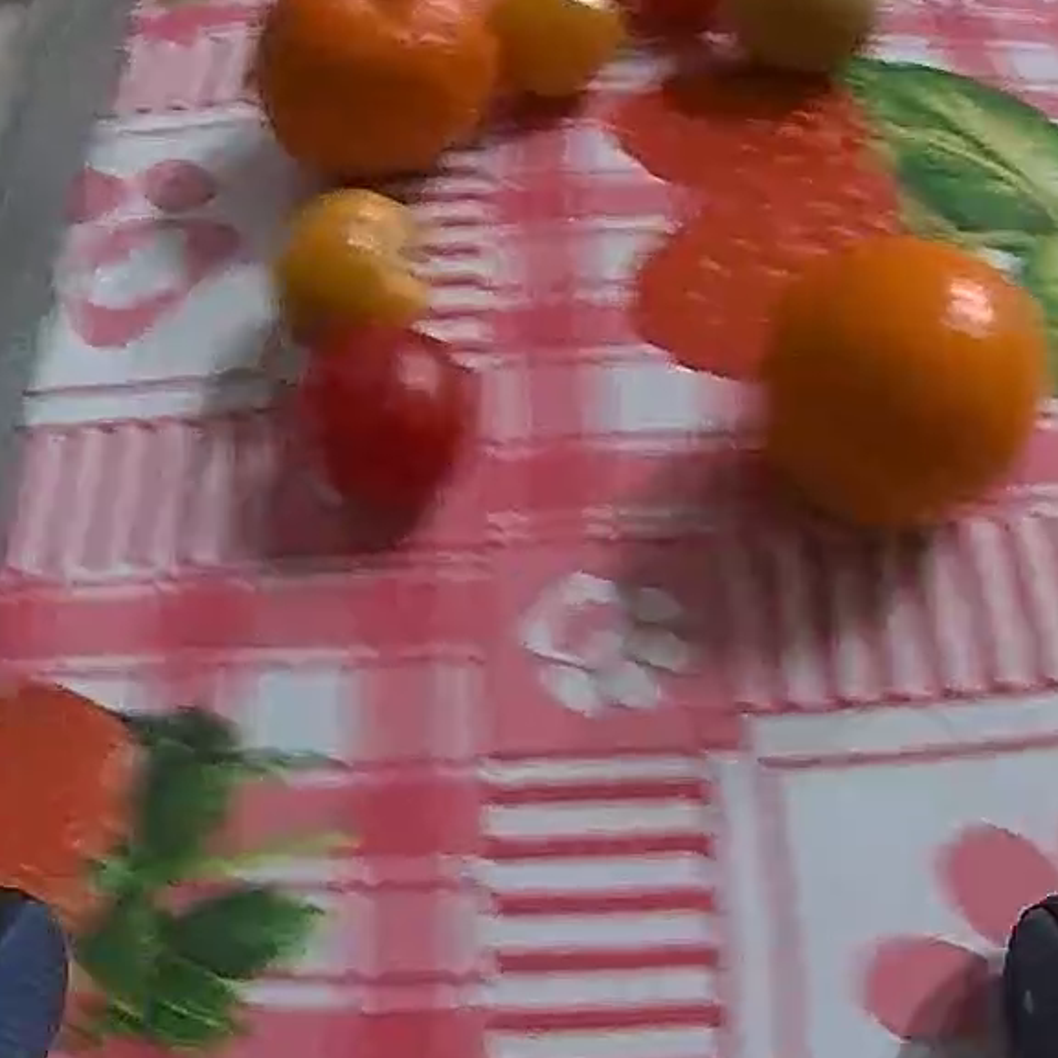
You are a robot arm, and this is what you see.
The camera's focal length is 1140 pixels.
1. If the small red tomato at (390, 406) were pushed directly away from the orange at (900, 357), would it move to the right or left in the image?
left
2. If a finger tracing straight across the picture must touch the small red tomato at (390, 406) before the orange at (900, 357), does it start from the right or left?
left
